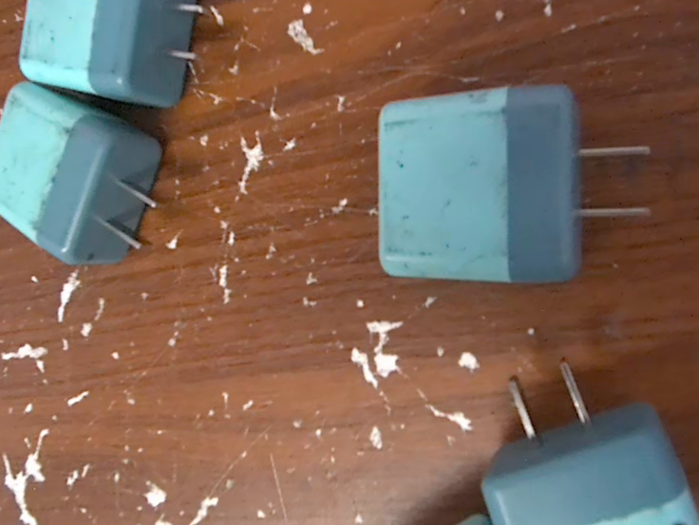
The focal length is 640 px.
Tell me which of the spot at pixel (78, 327) and the spot at pixel (677, 515) sits nearer to the lens. Reply in plain English. Answer: That would be the spot at pixel (677, 515).
Tell me which of the spot at pixel (7, 323) and the spot at pixel (530, 163) sits nearer to the lens. Reply in plain English. Answer: That would be the spot at pixel (530, 163).
Tell me which of the spot at pixel (681, 216) and the spot at pixel (251, 408) sits nearer to the lens. Reply in plain English. Answer: That would be the spot at pixel (681, 216).
please estimate depth for the spot at pixel (467, 317)
Reply in plain English. Answer: 177 mm from the camera.
